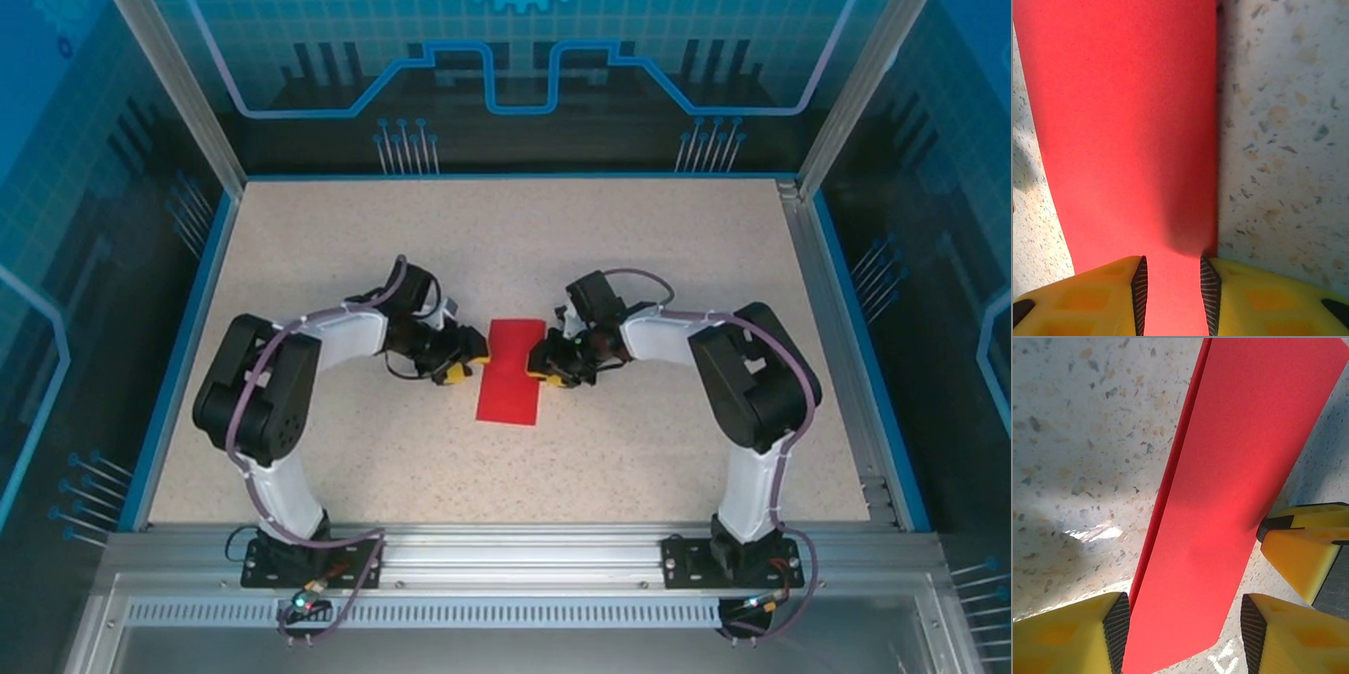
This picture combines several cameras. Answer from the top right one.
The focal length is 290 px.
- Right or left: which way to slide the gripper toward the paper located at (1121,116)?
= left
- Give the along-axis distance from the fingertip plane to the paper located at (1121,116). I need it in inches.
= 0.9
